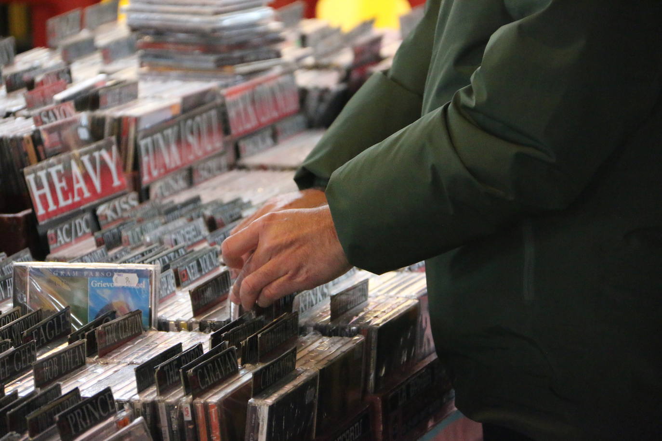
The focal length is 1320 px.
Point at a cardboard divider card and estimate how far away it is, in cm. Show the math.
Pixel: (75, 179)
Edge pixels: (32, 198), (120, 162)
Size in the image = sqrt((120 - 32)**2 + (198 - 162)**2) = 95 px
Physical size ~ 12.5 cm
Depth = focal length * physical size / size in the image = 1320 * 12.5 / 95 = 173.7 cm
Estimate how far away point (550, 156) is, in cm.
109.4
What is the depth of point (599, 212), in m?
1.149
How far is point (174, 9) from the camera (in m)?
2.211
